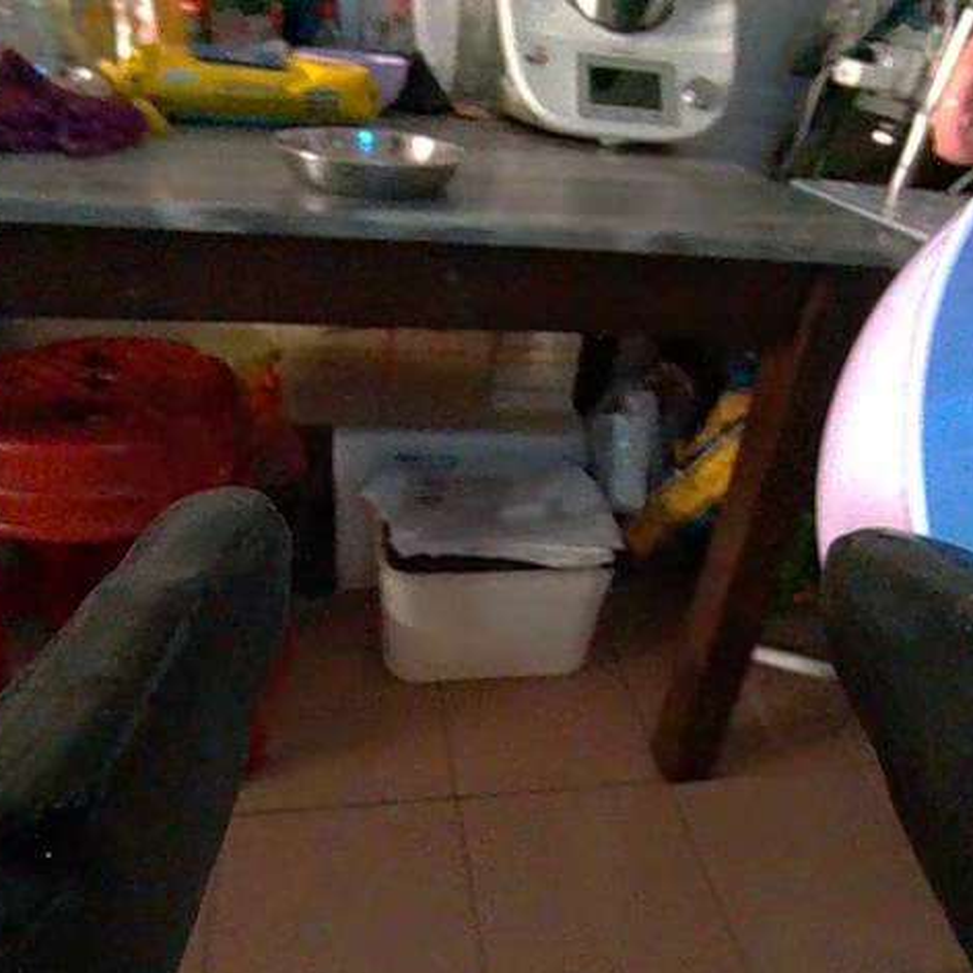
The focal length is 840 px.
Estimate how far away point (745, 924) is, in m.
0.92
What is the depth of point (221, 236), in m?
0.60
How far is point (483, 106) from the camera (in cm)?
112.9
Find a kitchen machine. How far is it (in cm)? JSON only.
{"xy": [613, 60], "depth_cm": 96.5}
